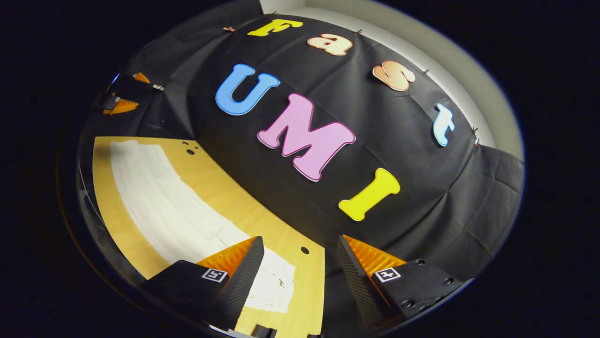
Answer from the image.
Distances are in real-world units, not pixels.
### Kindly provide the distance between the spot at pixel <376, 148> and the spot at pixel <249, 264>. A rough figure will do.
648 millimetres

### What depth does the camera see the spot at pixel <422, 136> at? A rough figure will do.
505 millimetres

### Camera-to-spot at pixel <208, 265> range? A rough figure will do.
73 millimetres

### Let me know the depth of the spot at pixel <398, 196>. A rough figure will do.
609 millimetres

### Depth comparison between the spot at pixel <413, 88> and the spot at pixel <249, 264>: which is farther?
The spot at pixel <413, 88>

